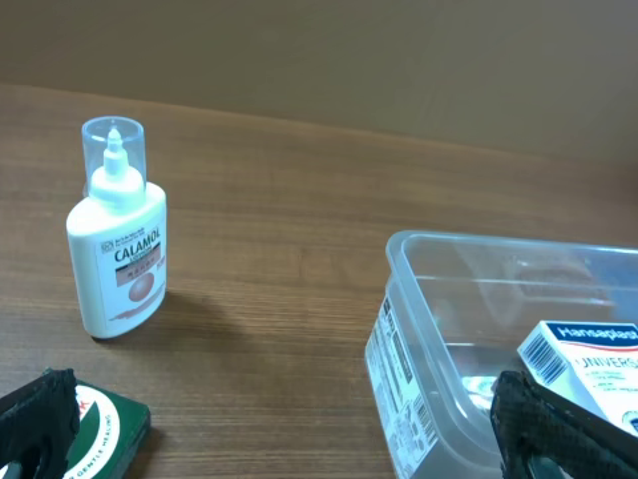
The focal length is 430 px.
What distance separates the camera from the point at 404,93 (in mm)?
590

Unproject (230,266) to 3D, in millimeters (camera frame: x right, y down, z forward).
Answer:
(-72, 22, 347)

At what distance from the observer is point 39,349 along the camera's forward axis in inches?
10.01

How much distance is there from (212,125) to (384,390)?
1.323 feet

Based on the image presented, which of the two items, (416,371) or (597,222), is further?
(597,222)

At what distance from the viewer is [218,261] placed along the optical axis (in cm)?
35.0

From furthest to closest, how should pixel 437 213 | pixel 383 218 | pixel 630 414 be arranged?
pixel 437 213
pixel 383 218
pixel 630 414

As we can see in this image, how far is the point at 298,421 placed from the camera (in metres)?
0.257

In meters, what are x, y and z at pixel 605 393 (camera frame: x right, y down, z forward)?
(0.171, 0.092, 0.269)

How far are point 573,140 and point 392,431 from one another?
1.942 ft

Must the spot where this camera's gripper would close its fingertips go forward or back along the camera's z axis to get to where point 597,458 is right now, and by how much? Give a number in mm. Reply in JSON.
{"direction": "back", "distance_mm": 28}

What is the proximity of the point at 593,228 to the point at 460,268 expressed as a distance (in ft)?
1.106

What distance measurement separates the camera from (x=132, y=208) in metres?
0.226

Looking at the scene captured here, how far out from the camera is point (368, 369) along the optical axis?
0.296m

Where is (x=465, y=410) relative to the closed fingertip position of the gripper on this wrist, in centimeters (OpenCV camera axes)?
(6.4, 3.1, 7.3)

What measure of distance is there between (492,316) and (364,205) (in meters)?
0.186

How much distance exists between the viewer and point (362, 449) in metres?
0.253

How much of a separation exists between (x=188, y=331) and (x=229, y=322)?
0.097 ft

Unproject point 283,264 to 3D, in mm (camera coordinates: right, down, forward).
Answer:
(-30, 21, 364)

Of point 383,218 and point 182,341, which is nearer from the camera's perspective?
point 182,341

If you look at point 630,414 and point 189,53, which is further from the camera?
point 189,53

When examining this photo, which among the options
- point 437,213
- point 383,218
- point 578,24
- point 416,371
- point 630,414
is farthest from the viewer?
point 578,24

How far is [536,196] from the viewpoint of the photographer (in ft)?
1.839

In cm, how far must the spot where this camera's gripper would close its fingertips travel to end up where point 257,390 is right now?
18.5

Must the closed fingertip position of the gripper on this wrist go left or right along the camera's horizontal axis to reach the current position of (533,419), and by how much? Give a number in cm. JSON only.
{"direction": "right", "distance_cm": 4.8}

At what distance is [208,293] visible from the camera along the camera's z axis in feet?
1.051

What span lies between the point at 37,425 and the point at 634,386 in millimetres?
324
